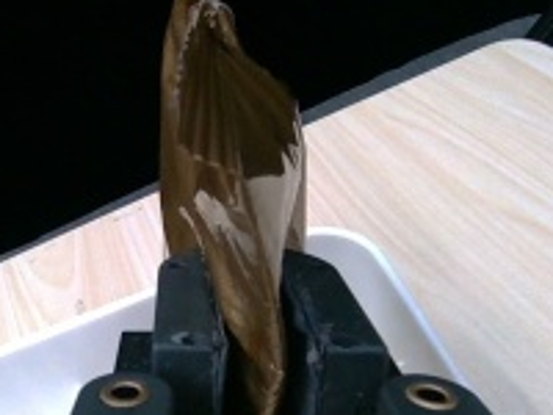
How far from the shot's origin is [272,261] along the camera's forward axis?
0.280 feet

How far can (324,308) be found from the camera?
0.086m

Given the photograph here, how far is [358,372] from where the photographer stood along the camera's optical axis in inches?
3.02

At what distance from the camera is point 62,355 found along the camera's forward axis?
0.706ft

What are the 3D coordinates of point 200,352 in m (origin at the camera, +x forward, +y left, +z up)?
(0.074, 0.010, -0.018)

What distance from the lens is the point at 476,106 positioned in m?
0.408

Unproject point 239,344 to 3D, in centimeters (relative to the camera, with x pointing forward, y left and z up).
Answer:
(8.3, 0.5, -1.9)

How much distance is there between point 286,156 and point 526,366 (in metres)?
0.228

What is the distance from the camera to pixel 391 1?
1006mm

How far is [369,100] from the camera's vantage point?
1.410ft

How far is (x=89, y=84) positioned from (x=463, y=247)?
2.252ft

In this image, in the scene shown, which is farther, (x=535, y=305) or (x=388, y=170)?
(x=388, y=170)

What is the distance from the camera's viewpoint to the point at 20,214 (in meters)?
0.971

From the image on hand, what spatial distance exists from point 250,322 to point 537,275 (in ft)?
0.854

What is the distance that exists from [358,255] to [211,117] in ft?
0.471

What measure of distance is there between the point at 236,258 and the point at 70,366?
16.4 cm

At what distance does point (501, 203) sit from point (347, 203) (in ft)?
0.267

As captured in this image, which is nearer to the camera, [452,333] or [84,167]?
[452,333]

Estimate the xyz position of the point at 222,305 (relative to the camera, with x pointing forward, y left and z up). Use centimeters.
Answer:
(8.5, 0.8, -1.4)

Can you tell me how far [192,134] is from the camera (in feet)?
0.280

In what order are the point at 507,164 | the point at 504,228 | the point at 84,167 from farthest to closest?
the point at 84,167 > the point at 507,164 > the point at 504,228

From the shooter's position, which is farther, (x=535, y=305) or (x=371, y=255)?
(x=535, y=305)

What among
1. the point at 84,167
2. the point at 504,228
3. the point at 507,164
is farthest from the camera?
the point at 84,167
